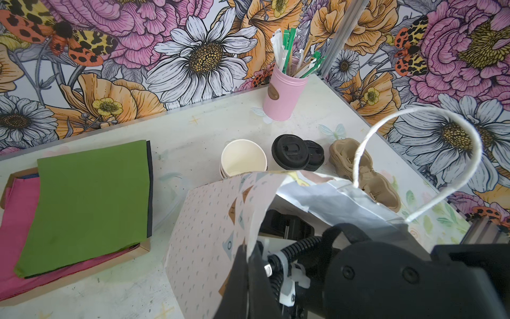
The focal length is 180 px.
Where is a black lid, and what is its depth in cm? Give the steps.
Pixel: (289, 150)
Endpoints: (271, 152), (308, 152)
Span in the image = 308 − 271 = 37 px
Physical span ≈ 8.3 cm
Distance = focal length × physical span / span in the image = 180 × 8.3 / 37 = 40.4 cm
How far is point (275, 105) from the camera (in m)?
0.57
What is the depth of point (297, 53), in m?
0.70
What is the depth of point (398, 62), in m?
0.61
